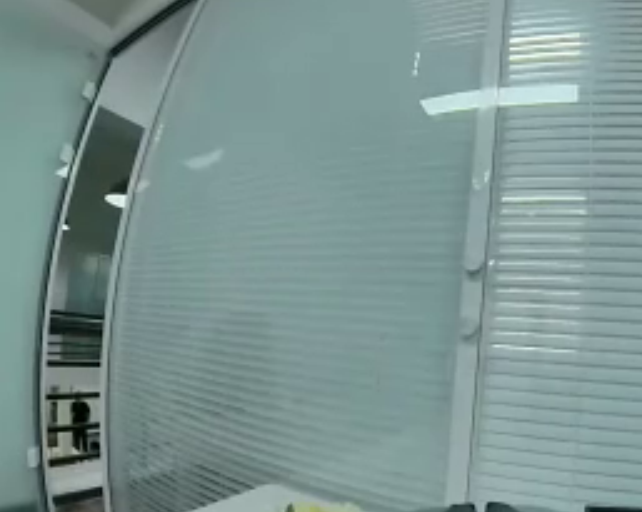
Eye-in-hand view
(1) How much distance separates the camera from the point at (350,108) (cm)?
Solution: The point at (350,108) sits about 77.8 centimetres away.
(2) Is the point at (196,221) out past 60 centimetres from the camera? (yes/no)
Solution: yes
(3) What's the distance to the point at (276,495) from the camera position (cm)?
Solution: Somewhere near 62.5 centimetres.
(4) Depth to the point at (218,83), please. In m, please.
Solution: Maybe 1.115 metres.
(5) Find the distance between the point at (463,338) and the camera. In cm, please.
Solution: Maybe 51.0 centimetres.
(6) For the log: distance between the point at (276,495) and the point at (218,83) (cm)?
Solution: Just about 104.6 centimetres.
